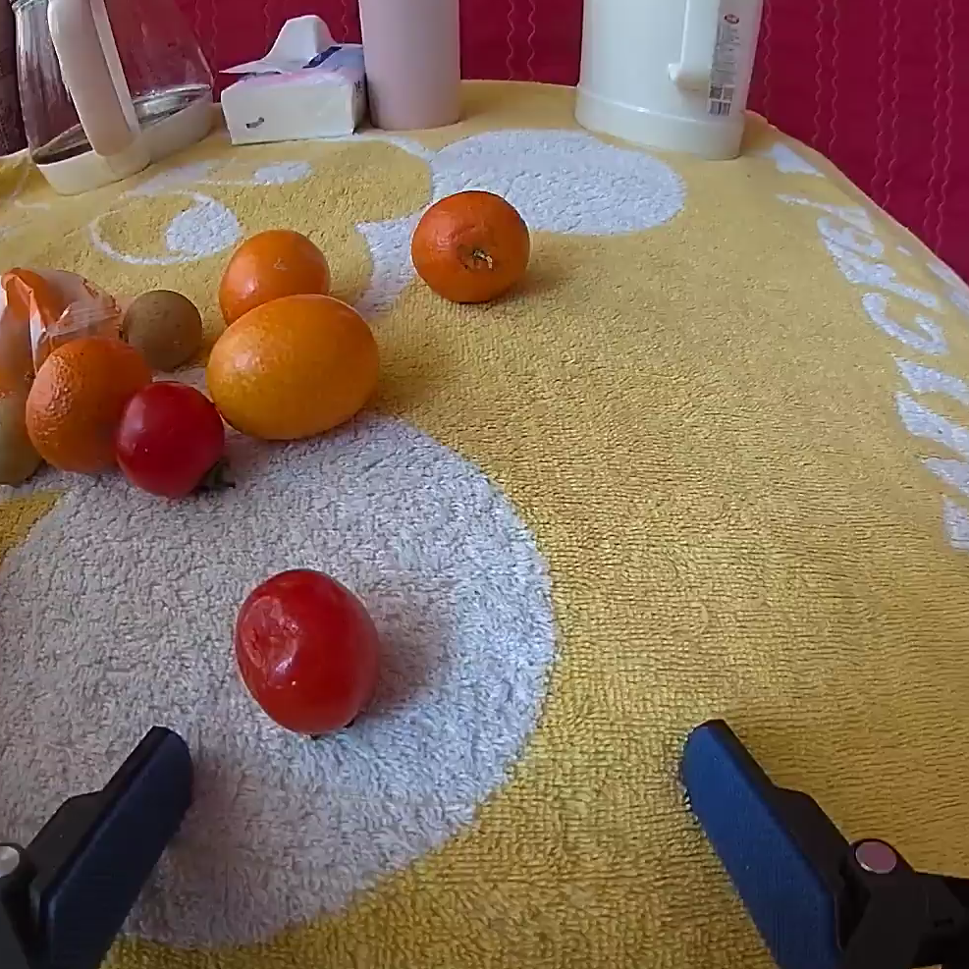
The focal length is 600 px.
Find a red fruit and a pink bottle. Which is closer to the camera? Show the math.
Red fruit: at (306, 649), depth: about 10.0 cm
Pink bottle: at (427, 69), depth: about 30.0 cm
Comparison: 10.0 < 30.0
Closer to the camera: red fruit
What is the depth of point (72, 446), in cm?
13.8
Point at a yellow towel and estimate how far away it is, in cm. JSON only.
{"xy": [743, 467], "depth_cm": 15.0}
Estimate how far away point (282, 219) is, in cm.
24.4
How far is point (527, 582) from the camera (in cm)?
13.3
